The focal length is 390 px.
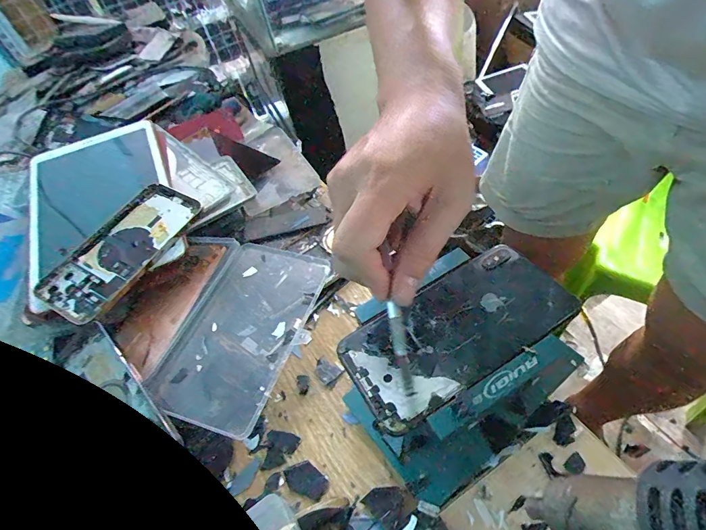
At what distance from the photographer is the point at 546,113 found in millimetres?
475

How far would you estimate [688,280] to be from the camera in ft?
1.445

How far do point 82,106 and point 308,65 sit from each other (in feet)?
1.502

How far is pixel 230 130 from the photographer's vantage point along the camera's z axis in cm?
63.9

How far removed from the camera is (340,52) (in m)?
0.812

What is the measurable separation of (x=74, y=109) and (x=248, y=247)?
24.81 inches

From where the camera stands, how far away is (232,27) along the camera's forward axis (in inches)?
64.45

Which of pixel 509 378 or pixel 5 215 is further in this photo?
pixel 5 215

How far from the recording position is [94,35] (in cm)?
94.8

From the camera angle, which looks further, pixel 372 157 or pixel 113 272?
pixel 113 272

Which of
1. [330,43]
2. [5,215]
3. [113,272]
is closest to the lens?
[113,272]

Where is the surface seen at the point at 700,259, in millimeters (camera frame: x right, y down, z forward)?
(385, -6, 428)

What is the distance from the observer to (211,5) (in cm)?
156.0

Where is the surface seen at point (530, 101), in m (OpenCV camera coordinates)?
(0.224, -0.206, 0.487)

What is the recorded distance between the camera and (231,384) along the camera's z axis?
331 millimetres

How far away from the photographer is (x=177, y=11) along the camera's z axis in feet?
4.910

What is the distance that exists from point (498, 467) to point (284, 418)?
0.163 metres

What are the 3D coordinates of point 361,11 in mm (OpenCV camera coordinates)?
(17, -533, 813)

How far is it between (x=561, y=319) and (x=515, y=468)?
10.5 centimetres

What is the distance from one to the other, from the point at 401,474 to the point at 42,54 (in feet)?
4.638

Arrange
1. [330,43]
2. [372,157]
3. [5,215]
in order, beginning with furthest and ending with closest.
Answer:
1. [330,43]
2. [5,215]
3. [372,157]

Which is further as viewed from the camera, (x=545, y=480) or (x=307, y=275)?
(x=307, y=275)

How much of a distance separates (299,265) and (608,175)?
39.1 centimetres
